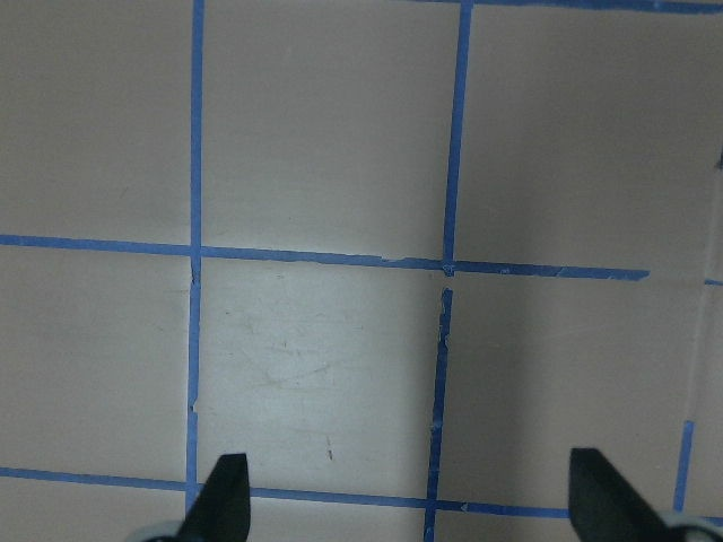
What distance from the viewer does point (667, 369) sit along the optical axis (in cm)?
49.6

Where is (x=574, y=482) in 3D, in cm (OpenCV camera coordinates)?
(5.6, 5.6, 14.1)

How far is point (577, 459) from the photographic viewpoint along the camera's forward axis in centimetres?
13.9

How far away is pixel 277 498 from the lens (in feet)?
1.72

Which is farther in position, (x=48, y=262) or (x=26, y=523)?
(x=26, y=523)

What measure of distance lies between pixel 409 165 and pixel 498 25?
14.5 cm

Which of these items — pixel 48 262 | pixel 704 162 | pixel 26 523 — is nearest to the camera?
pixel 704 162

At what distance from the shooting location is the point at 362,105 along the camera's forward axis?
0.48 meters

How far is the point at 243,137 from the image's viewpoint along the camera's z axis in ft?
1.59

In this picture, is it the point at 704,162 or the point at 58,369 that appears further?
the point at 58,369

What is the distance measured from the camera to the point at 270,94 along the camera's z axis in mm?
480

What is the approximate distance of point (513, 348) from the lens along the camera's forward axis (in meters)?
0.50

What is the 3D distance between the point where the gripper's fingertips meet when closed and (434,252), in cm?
34.4

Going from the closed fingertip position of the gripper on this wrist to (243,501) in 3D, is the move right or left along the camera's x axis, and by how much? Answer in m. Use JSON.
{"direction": "left", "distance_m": 0.045}

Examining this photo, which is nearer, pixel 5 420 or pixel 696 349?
pixel 696 349

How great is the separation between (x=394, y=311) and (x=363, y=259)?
0.06 meters

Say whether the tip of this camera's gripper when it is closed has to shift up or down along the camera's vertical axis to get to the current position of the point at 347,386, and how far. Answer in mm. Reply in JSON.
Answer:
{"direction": "down", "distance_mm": 53}

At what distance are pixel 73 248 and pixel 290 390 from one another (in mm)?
249

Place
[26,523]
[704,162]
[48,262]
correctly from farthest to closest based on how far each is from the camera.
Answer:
1. [26,523]
2. [48,262]
3. [704,162]

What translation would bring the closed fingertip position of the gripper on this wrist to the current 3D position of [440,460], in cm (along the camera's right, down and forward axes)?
(6.1, 12.6, 35.4)

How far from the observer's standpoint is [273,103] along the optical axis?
481 millimetres

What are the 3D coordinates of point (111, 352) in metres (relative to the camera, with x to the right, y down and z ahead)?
(-0.249, 0.078, 0.514)

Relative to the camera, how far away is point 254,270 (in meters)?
0.50

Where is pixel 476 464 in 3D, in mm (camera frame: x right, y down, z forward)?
(109, 188, 513)

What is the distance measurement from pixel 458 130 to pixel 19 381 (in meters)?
0.49

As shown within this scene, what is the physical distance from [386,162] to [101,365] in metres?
0.34

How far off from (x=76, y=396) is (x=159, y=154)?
0.837 ft
